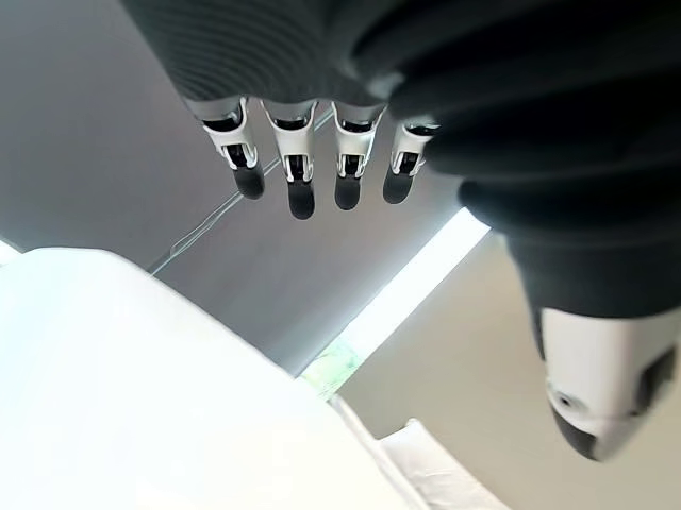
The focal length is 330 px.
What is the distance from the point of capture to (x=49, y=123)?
52.5 centimetres

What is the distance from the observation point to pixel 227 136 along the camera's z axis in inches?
5.80

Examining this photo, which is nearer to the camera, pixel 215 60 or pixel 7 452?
pixel 215 60

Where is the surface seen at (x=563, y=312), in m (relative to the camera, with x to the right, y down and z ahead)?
(0.055, 0.010, 0.085)

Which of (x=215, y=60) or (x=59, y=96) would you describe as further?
(x=59, y=96)

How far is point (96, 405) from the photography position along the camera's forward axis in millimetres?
223

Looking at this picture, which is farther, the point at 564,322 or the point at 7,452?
the point at 7,452

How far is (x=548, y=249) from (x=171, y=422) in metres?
0.260

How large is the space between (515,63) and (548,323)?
0.218 ft

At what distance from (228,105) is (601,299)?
0.111 meters

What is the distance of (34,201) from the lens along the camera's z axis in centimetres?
56.2

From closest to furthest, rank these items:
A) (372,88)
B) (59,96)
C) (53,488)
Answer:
(372,88) < (53,488) < (59,96)

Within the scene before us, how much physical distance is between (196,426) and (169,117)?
1.896 feet

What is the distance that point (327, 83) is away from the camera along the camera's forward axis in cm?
6.9

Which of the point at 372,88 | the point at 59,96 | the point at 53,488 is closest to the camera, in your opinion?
the point at 372,88

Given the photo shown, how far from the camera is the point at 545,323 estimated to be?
90 millimetres

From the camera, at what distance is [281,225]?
831 millimetres

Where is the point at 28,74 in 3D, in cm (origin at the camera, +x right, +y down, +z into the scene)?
(-47.2, -29.5, 48.3)

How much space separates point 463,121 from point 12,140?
72.1 cm

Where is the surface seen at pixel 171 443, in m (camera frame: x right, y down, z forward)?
(-0.120, 0.115, 0.227)

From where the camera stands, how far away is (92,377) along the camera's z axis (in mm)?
233

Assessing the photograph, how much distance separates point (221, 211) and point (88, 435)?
1.937ft

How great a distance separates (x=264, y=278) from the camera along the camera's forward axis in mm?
874
